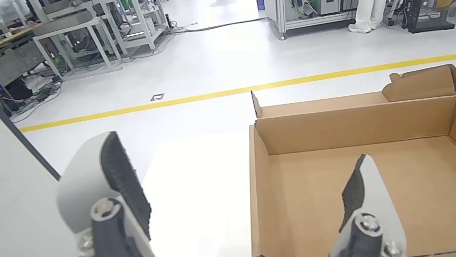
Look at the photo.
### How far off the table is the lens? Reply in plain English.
The camera is at 11.4 inches.

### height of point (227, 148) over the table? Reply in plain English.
Its height is 0.0 inches.

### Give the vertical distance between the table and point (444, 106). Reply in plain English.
Its height is 2.3 inches.

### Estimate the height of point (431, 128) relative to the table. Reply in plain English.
It's 1.0 inches up.

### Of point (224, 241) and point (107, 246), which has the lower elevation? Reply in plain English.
Point (224, 241) is lower.

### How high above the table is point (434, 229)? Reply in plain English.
It's 0.7 inches up.

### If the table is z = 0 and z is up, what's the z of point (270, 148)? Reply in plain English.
It's 0.7 inches up.

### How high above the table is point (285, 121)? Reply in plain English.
It's 2.3 inches up.

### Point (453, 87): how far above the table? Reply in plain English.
Its height is 3.0 inches.

